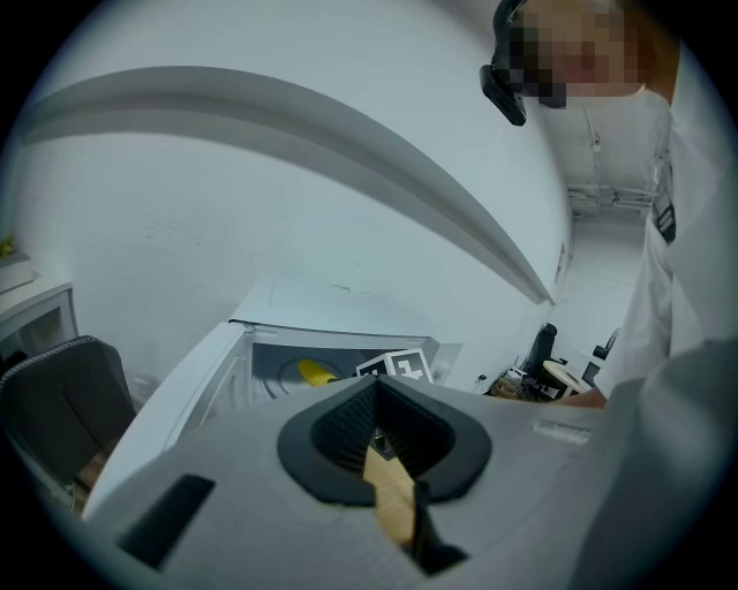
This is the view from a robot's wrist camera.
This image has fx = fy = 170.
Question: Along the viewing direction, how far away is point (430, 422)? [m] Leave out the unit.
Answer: 0.064

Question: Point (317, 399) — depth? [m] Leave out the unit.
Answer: 0.078

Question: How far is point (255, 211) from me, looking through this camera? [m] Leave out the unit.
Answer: 0.441

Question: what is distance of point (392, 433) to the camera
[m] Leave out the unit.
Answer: 0.088

